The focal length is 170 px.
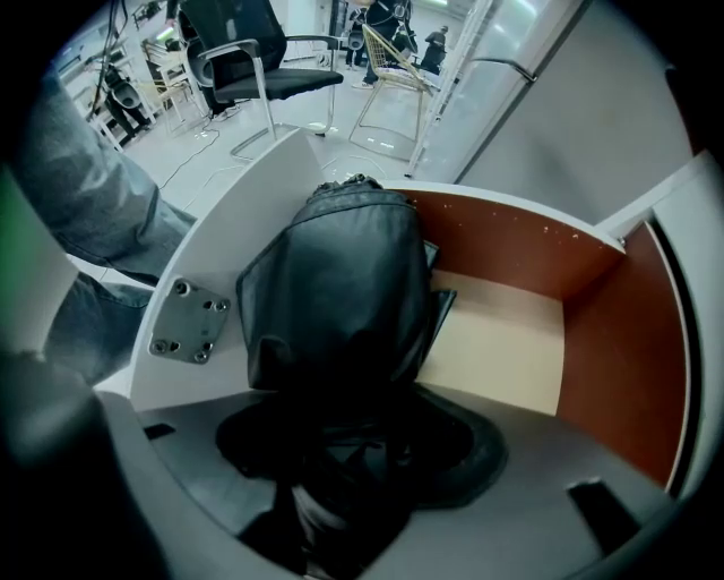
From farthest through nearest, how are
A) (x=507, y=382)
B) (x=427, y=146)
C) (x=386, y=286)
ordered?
(x=427, y=146), (x=507, y=382), (x=386, y=286)

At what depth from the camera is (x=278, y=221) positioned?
10.7 cm

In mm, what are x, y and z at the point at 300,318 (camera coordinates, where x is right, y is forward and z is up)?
(-27, 71, -11)

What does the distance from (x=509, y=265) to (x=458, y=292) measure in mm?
55

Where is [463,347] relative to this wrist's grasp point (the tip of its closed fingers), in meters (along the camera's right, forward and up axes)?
(0.100, 0.032, 0.005)

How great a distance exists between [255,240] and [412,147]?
1.430 meters

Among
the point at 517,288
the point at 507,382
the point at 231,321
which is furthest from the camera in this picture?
the point at 517,288

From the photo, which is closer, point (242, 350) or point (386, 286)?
point (386, 286)

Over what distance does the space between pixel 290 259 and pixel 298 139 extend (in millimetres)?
103

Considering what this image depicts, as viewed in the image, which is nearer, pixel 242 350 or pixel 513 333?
pixel 242 350

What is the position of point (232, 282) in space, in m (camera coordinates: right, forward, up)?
(-0.081, 0.092, 0.007)

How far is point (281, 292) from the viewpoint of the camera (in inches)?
2.93

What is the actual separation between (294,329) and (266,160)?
0.343 feet

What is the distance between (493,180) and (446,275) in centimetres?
37.9

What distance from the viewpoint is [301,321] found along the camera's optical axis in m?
0.071

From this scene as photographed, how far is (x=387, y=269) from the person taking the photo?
71 millimetres

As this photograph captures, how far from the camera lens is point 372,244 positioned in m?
0.071

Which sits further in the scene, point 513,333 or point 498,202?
point 513,333

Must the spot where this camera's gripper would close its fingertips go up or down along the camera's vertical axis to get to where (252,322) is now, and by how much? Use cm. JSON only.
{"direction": "up", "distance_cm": 3.9}

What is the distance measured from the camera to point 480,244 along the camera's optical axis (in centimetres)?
12.2

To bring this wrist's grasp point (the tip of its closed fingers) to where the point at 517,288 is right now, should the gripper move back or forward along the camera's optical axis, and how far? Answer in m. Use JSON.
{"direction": "forward", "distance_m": 0.036}

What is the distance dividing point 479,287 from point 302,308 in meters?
0.169

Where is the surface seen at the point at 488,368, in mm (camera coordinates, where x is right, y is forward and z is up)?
(113, 125, -67)

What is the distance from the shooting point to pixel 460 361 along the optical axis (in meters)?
0.135

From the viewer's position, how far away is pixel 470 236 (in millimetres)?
120

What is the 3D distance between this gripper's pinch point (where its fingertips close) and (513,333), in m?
0.154

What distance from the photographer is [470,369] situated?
130 millimetres
